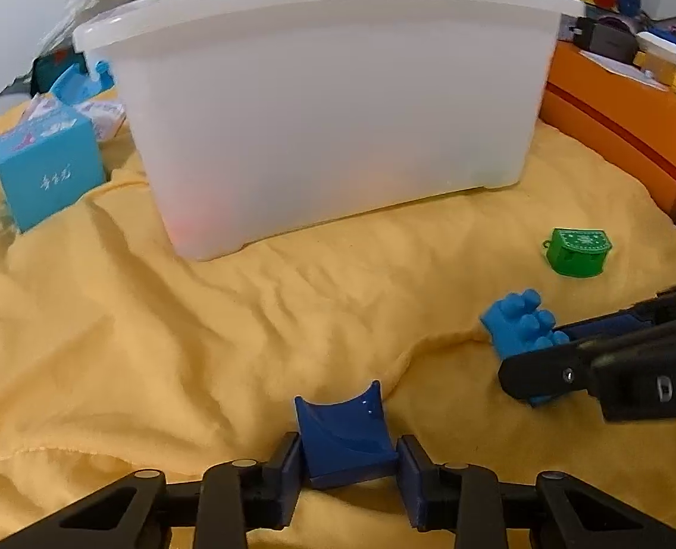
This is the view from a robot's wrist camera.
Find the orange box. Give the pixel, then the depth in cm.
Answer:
x=641, y=131, 30.8 cm
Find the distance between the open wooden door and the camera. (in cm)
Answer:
I don't see any open wooden door in this image.
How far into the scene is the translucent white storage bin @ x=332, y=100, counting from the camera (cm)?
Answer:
20.0 cm
